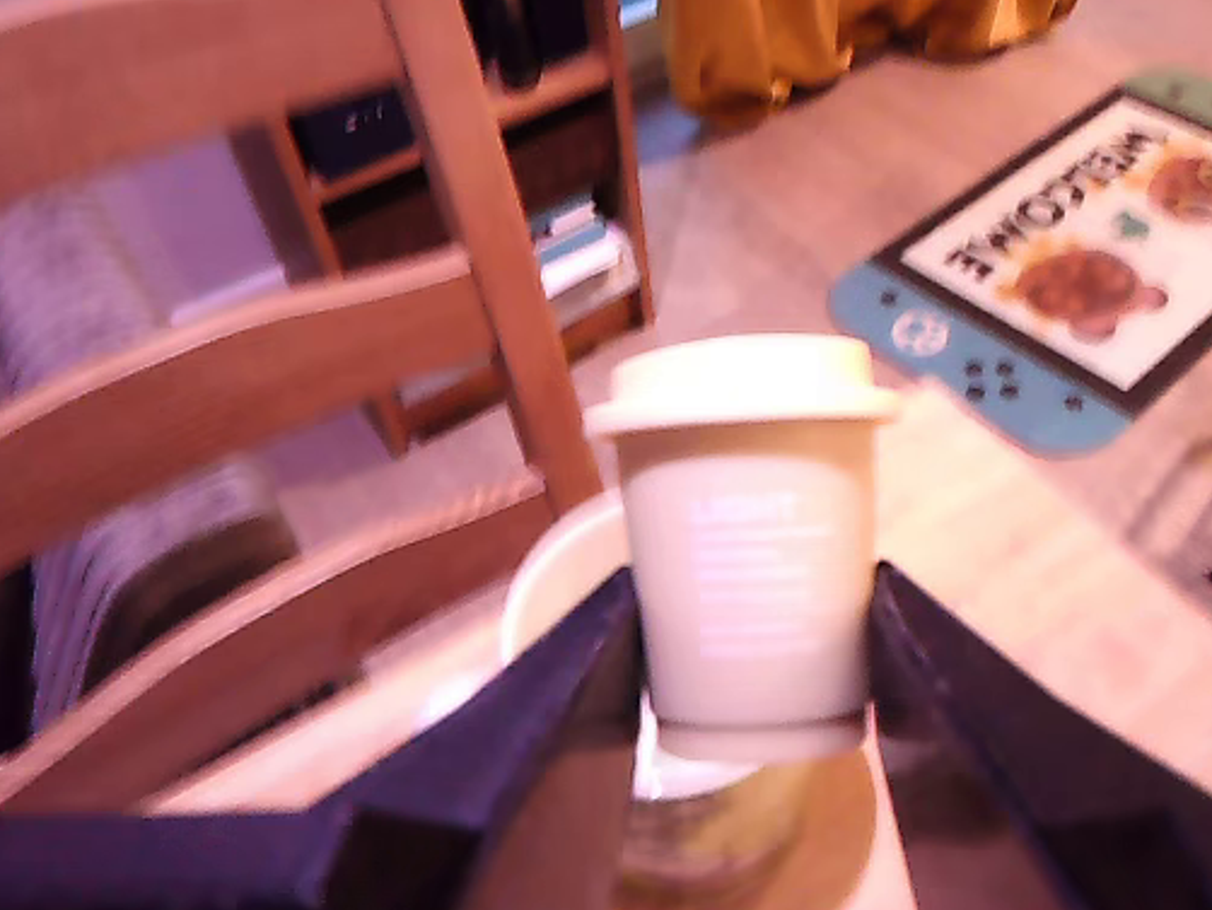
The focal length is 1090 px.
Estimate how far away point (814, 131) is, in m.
1.871
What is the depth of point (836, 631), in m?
0.113
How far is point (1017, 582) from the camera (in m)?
0.357
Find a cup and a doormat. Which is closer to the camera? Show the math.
Cup: pixel (739, 433), depth ≈ 10.8 cm
Doormat: pixel (1073, 281), depth ≈ 155.3 cm
Compare the depths: 10.8 < 155.3
Closer to the camera: cup
